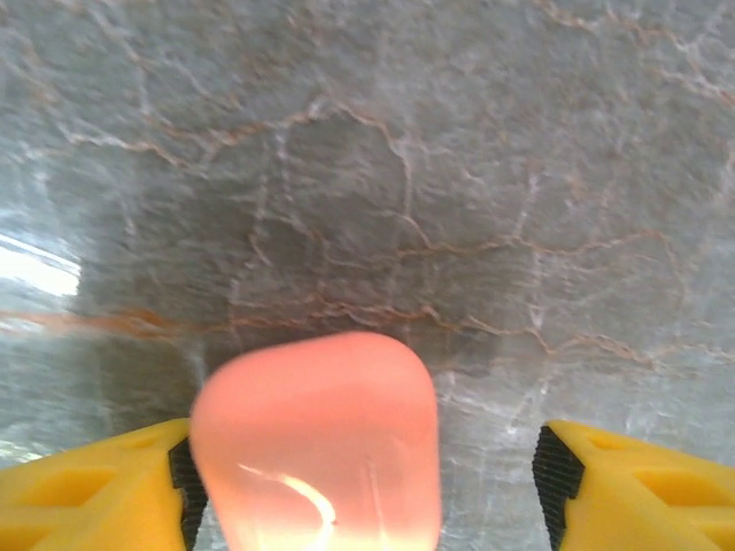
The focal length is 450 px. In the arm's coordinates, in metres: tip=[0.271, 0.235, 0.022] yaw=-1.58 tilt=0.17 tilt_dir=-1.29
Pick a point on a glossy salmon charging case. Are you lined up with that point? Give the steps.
Glossy salmon charging case: at (315, 447)
Spot straight below the gripper: (373, 440)
Gap right in the picture ~ -0.012 m
Gap up in the picture ~ 0.013 m
Picture right, in the arm's axes = (cos(yaw), sin(yaw)) = (cos(-1.58), sin(-1.58)) = (-0.009, -1.000)
Picture up, in the arm's axes = (-sin(yaw), cos(yaw)) = (1.000, -0.009)
Move = gap right * picture right + gap up * picture up = -0.012 * (-0.009, -1.000) + 0.013 * (1.000, -0.009) = (0.013, 0.012) m
Goal = tip + move = (0.271, 0.235) + (0.013, 0.012) = (0.284, 0.247) m
Length of the move = sqrt(0.013**2 + 0.012**2) = 0.018 m
Lined up (within 0.02 m)? 0.018 < 0.02, so yes
